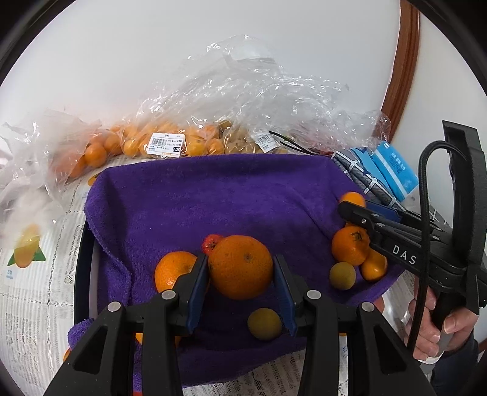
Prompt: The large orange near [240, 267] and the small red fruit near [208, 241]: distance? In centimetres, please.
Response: 5.7 centimetres

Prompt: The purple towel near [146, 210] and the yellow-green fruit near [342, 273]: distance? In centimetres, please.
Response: 20.5 centimetres

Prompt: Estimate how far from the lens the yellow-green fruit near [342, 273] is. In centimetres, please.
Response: 14.4 centimetres

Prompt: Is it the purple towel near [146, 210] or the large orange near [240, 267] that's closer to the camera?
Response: The large orange

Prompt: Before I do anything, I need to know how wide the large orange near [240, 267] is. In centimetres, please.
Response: 3.7 centimetres

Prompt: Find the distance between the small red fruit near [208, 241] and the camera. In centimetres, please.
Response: 15.0 centimetres

